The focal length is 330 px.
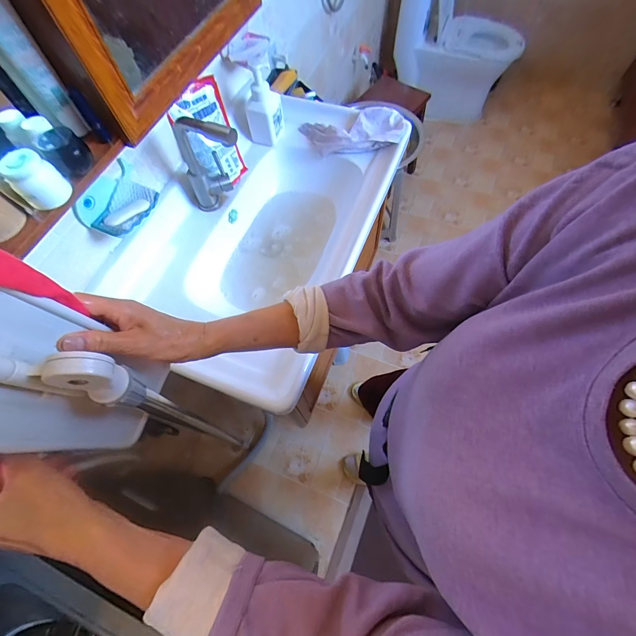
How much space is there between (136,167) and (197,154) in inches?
6.22

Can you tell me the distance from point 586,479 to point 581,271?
0.126 meters

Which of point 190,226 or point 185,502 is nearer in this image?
point 190,226

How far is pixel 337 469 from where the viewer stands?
1281mm

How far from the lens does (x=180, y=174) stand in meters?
0.761

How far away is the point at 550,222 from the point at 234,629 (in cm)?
38.5

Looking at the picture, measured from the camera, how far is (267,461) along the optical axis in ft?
4.252

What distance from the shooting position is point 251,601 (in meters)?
0.259

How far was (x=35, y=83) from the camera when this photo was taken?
452 millimetres

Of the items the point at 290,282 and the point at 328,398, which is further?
the point at 328,398

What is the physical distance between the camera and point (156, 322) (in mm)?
329

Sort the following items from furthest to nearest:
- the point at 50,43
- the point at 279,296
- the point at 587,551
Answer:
the point at 279,296 > the point at 50,43 > the point at 587,551

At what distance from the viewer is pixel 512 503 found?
0.206 meters

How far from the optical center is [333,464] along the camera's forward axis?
1.296 m

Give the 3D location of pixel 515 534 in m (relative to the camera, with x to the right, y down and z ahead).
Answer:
(0.121, 0.132, 0.199)

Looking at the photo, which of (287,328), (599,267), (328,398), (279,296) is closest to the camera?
(599,267)

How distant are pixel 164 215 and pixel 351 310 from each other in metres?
0.613

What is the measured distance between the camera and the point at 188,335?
341 millimetres

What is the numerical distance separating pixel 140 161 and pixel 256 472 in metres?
1.106

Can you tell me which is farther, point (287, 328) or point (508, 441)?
point (287, 328)

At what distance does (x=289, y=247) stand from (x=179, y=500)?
2.999ft

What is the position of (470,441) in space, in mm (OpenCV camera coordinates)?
(116, 93, 247)

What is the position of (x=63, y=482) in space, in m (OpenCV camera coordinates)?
(-0.217, 0.140, 0.277)
